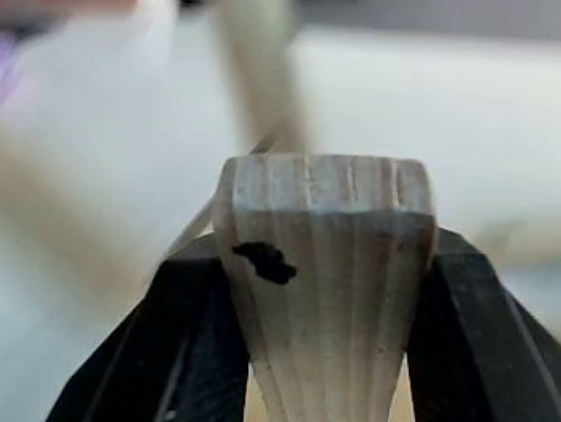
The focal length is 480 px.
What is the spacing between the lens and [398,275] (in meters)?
0.071

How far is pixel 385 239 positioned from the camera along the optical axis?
0.068 metres

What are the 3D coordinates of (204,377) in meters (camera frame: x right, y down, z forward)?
(-0.010, 0.021, 0.064)

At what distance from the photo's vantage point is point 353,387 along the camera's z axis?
3.72 inches

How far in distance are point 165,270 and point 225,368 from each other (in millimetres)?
17

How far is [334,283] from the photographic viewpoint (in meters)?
0.073

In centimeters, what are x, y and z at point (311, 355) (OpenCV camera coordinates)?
(0.6, 2.6, 8.7)

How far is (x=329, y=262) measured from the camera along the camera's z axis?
0.232 ft

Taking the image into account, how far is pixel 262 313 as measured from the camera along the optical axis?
0.080 meters

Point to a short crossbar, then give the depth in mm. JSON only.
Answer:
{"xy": [326, 313], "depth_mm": 78}

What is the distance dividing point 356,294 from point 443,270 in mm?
14

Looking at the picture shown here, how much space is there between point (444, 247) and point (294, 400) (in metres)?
0.047

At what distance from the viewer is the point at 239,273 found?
7.4 cm

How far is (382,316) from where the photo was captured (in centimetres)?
7.8

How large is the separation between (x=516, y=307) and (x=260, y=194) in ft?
0.124
